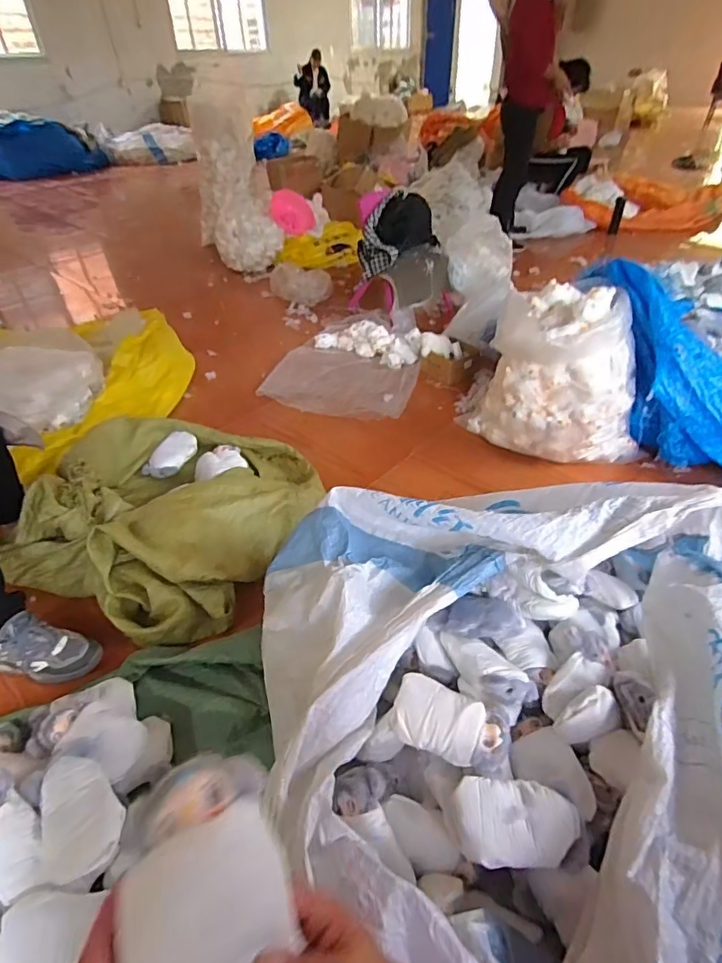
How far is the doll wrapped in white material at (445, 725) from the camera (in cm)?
81.4
